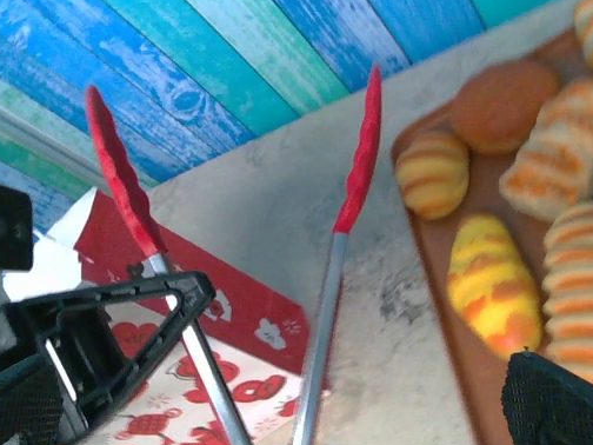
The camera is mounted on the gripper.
Has the spot at <486, 390> got more than 28 inches of space between it and the camera? Return a boolean.

False

The brown board at pixel <473, 393> to the spot at <270, 279>, how far? Roughly is fine. Spell it out.

Eleven inches

Depth estimate for the brown board at pixel <473, 393>, please. Roughly is fine. Spell it out.

Fourteen inches

Has the spot at <433, 103> got more than 15 inches of space between it and the camera? Return a boolean.

True

